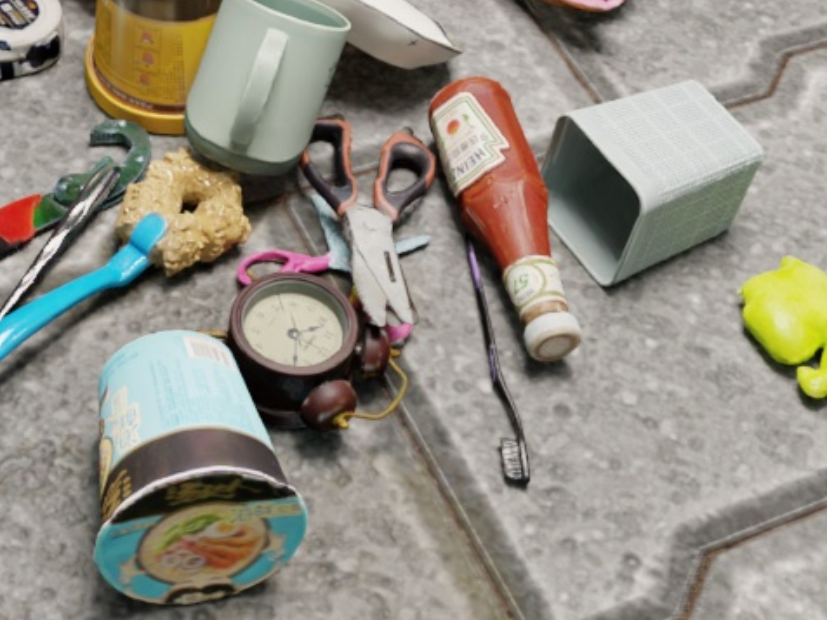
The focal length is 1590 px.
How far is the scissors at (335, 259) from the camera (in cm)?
100.6
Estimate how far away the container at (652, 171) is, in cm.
103.2
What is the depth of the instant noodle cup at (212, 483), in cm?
86.2
